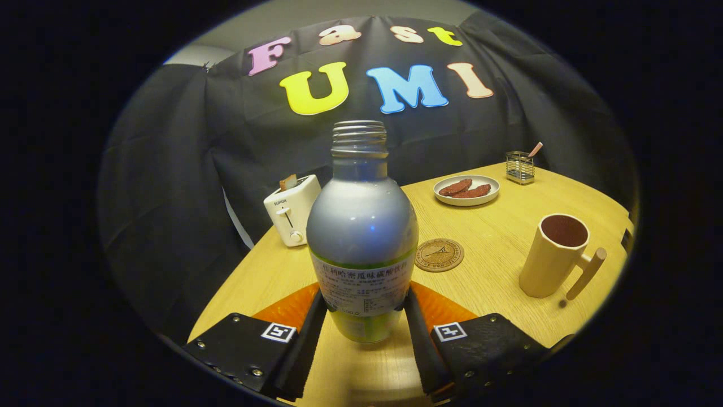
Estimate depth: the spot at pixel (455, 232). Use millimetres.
355 mm.
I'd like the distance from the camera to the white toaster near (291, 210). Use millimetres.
396 mm.
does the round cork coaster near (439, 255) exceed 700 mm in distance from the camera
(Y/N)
N.
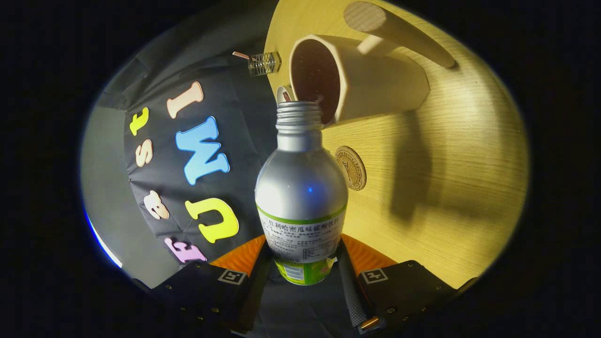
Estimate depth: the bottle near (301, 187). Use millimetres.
78 mm.
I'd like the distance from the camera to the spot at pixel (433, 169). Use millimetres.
131 mm.
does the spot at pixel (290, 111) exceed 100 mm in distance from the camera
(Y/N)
N.
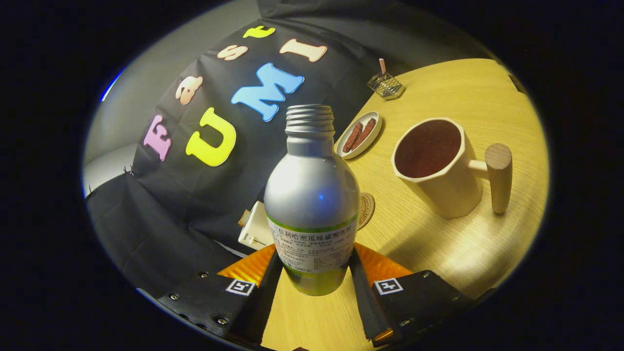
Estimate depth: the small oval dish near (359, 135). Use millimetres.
526 mm.
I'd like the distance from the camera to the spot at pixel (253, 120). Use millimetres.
706 mm.
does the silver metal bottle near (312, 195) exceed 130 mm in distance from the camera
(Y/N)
N.
